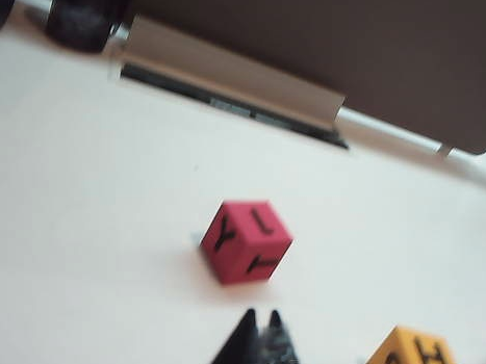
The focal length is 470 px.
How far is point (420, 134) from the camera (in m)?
1.009
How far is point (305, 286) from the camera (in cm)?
45.6
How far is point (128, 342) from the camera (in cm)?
32.0
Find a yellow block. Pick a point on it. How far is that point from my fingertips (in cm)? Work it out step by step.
Where the fingertips would meet: at (261, 328), depth ≈ 9.5 cm
Yellow block: at (413, 359), depth ≈ 36.3 cm
Forward = object depth − fingertip depth = 36.3 − 9.5 = 26.8 cm
Right of the fingertips ≈ 9.0 cm
Down from the fingertips ≈ 13.0 cm
Straight-line distance = √(forward² + right² + down²) = √(26.8² + 9.0² + 13.0²) = 31.1 cm
